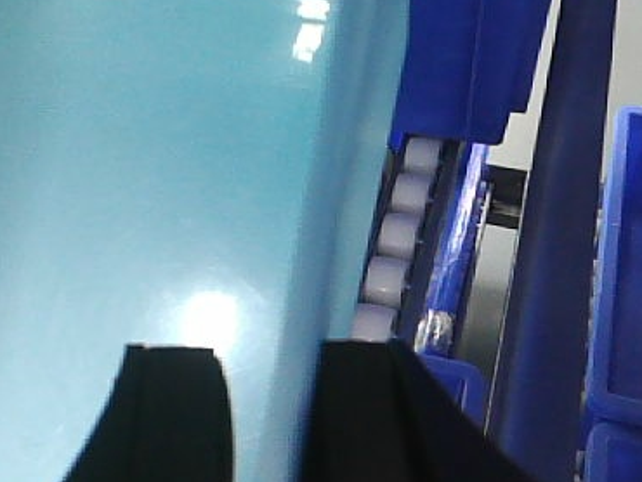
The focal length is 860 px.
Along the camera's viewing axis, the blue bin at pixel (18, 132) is 21.2 centimeters out.
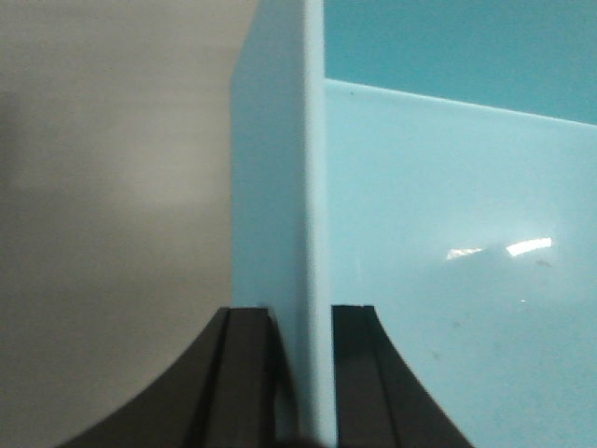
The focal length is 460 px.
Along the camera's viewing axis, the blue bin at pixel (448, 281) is 21.0 centimeters out.
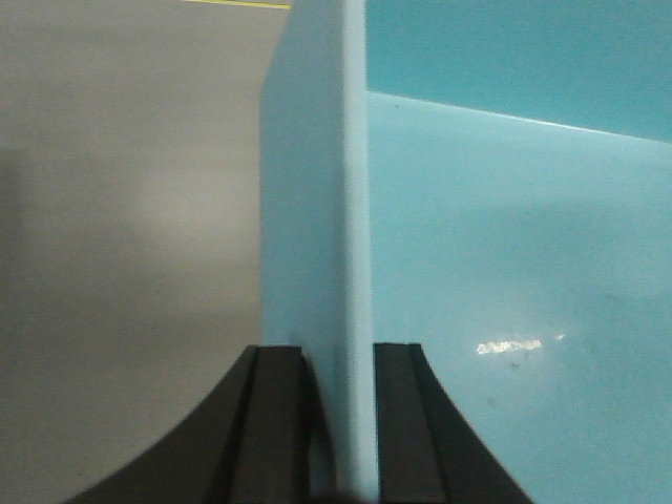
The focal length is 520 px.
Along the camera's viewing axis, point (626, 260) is 24.5 centimeters out.
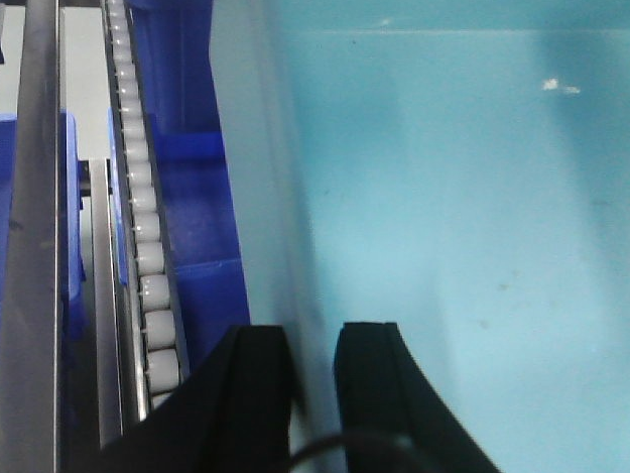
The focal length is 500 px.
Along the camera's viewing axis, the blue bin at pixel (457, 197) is 21.7 centimeters out.
